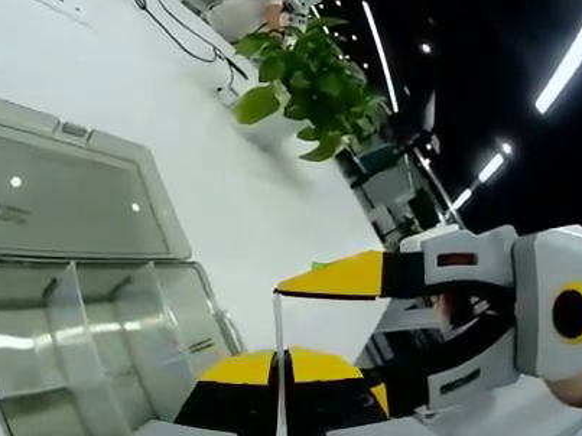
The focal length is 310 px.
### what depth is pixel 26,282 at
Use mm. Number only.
111

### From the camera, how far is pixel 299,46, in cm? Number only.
56.6

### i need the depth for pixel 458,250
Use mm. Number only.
135

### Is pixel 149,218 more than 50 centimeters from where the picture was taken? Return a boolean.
False

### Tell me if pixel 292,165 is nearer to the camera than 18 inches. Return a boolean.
False

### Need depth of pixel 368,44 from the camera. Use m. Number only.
4.781

